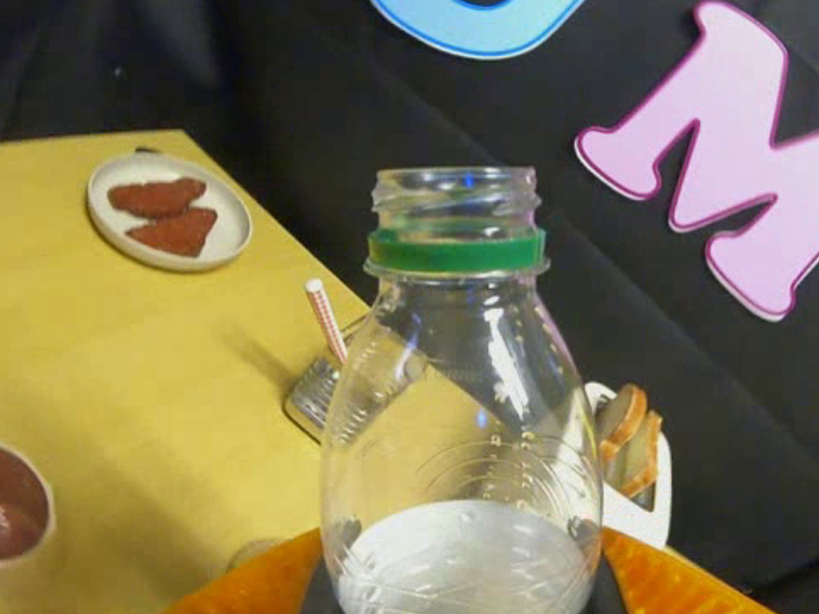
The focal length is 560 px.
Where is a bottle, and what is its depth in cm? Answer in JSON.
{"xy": [460, 489], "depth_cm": 9.0}
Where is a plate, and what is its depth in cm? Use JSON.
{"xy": [222, 253], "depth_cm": 59.4}
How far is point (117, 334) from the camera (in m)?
0.439
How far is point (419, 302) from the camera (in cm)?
9.4
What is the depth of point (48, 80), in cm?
72.8
